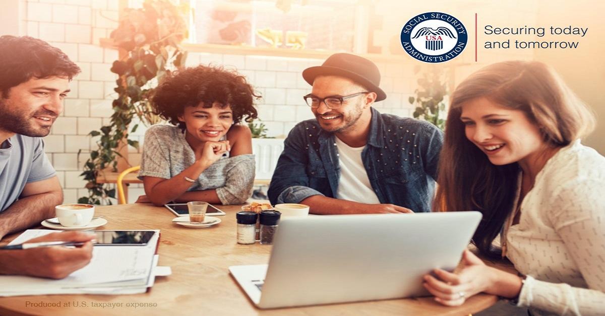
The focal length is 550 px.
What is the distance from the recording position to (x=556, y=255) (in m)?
1.42

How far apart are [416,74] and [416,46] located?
1.30 m

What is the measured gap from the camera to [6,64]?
76.5 inches

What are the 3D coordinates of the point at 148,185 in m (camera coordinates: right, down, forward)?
(-0.67, 0.12, 2.39)

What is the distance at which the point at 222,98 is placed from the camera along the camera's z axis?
2523 mm

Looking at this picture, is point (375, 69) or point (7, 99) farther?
point (375, 69)

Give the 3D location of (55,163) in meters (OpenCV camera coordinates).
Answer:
(-1.71, 0.04, 3.79)

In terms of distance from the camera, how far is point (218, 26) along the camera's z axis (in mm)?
3992

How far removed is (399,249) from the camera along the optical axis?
1126 mm

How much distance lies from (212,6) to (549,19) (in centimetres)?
226

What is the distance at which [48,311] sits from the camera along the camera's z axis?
3.54 ft

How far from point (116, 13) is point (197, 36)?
0.57 meters

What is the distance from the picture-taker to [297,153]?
8.46ft

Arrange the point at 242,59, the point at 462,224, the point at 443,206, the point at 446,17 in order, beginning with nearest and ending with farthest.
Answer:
1. the point at 462,224
2. the point at 443,206
3. the point at 446,17
4. the point at 242,59

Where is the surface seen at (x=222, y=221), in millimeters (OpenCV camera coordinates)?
(-294, 233, 1998)

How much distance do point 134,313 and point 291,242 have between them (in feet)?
1.14

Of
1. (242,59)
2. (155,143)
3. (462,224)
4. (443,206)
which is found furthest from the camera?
(242,59)

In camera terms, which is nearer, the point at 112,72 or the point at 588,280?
the point at 588,280

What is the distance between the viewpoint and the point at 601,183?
1353mm

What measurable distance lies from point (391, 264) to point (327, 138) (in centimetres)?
147

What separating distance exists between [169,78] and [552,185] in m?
1.92

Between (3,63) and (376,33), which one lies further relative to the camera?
(376,33)

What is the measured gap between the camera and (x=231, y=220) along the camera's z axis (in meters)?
2.03
